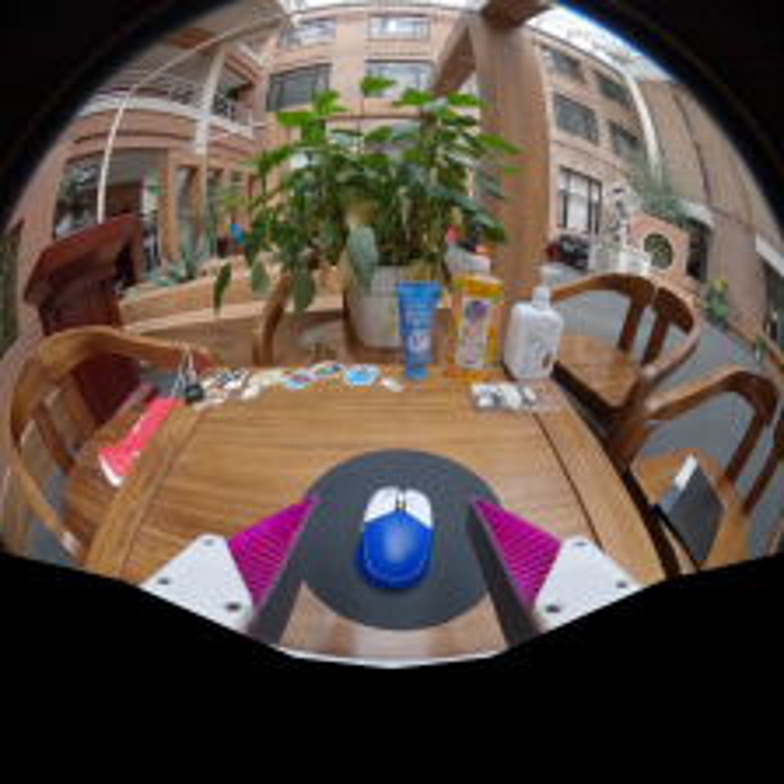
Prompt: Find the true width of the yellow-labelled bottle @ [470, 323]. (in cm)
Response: Edge to edge, the yellow-labelled bottle @ [470, 323] spans 7.1 cm.

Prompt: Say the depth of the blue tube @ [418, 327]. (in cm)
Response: Relative to the camera, the blue tube @ [418, 327] sits at a depth of 46.5 cm.

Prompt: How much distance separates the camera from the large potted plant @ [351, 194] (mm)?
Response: The z-distance from the camera to the large potted plant @ [351, 194] is 678 mm.

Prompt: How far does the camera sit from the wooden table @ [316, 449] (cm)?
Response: The wooden table @ [316, 449] appears at a camera distance of 36.8 cm.

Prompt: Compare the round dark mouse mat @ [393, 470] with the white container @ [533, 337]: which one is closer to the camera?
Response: Of the round dark mouse mat @ [393, 470] and the white container @ [533, 337], nearest the camera position is the round dark mouse mat.

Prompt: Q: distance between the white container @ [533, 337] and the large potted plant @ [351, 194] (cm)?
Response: distance from the white container @ [533, 337] to the large potted plant @ [351, 194] is roughly 58.7 cm

